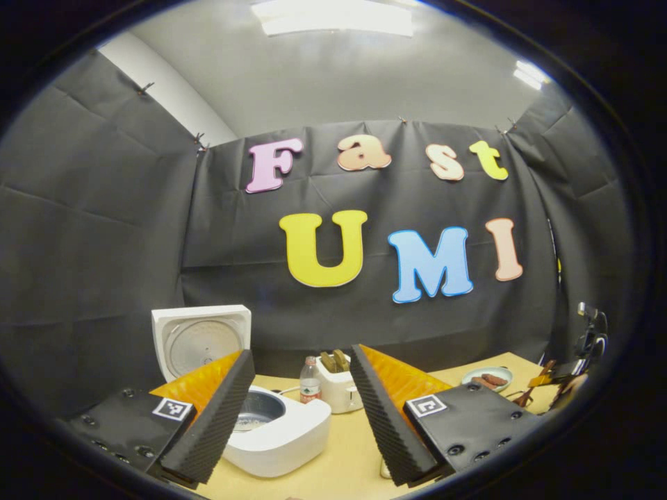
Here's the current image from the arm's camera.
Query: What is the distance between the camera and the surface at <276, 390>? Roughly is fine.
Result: 27 inches
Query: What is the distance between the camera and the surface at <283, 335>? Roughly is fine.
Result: 32 inches
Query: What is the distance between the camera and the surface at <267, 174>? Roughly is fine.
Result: 39 inches
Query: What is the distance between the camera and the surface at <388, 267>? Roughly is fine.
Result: 34 inches
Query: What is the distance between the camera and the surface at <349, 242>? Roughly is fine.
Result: 34 inches
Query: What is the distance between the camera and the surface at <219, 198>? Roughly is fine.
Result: 38 inches
